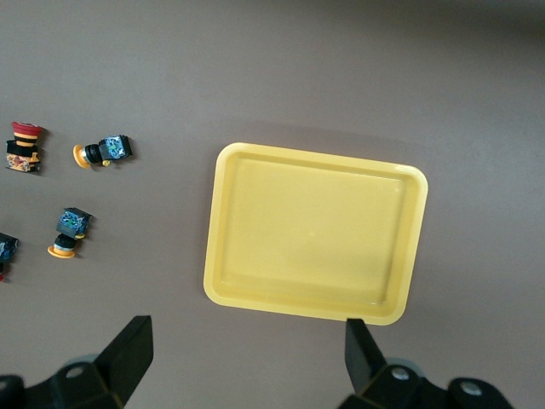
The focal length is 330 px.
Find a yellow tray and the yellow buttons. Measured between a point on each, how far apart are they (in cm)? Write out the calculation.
Yellow tray: pixel (315, 157), depth: about 51.2 cm
Yellow buttons: pixel (69, 231), depth: about 52.5 cm
Difference in the image plane: about 41.0 cm
Depth difference = 52.5 - 51.2 = 1.3 cm
Total distance = sqrt(difference in the image plane^2 + depth difference^2) = sqrt(41.0^2 + 1.3^2) = 41.0 cm
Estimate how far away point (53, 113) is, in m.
0.532
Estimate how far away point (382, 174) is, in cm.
53.5
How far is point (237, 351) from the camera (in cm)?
57.8
